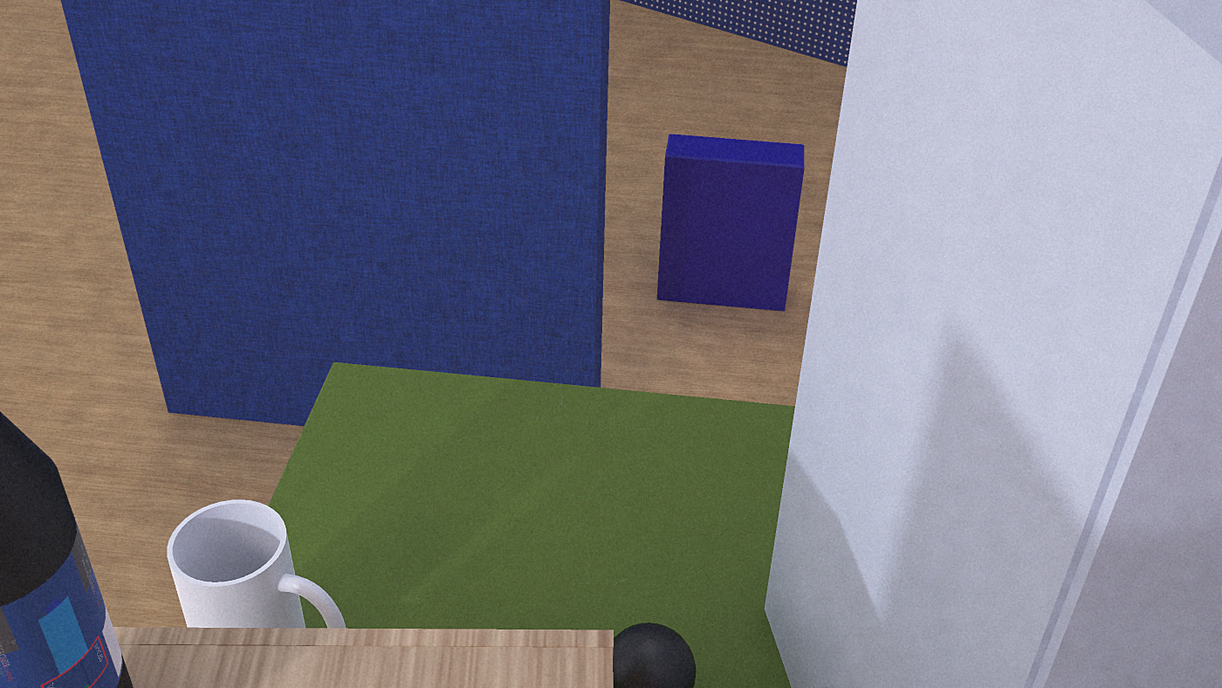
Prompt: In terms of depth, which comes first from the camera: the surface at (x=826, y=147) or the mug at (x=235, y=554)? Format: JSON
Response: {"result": "mug at (x=235, y=554)"}

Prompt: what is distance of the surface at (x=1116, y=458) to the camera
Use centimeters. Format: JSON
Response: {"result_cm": 39.7}

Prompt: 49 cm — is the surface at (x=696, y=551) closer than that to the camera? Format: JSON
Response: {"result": false}

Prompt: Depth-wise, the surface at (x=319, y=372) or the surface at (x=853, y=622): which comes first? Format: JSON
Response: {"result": "surface at (x=853, y=622)"}

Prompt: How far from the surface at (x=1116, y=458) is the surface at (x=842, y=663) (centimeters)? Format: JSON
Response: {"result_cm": 31.7}

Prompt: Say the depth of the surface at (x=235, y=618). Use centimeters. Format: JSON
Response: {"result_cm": 71.5}

